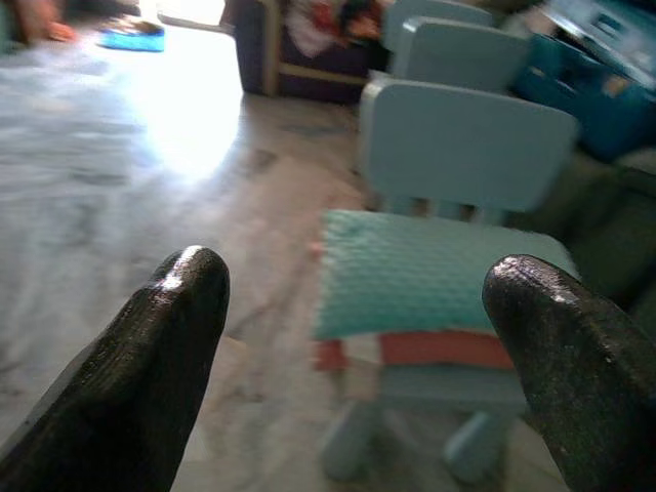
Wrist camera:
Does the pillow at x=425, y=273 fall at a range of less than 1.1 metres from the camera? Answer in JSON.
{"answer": true}
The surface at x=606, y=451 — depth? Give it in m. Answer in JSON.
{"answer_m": 0.065}
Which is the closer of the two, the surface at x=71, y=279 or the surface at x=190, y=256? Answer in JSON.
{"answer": "surface at x=190, y=256"}
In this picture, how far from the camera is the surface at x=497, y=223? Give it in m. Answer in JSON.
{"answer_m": 0.794}
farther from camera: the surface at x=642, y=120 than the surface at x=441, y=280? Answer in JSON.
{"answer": true}
